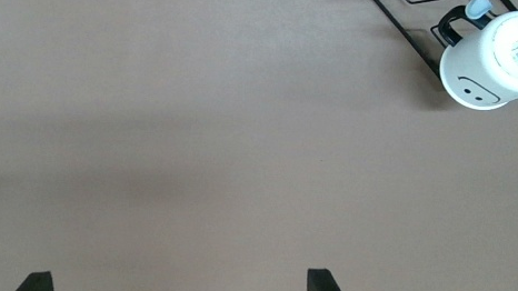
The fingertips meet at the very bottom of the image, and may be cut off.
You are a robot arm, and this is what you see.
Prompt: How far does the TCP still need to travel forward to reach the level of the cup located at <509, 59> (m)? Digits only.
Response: 0.282

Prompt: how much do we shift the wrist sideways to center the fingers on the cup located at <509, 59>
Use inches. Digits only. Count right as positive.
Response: +12.6

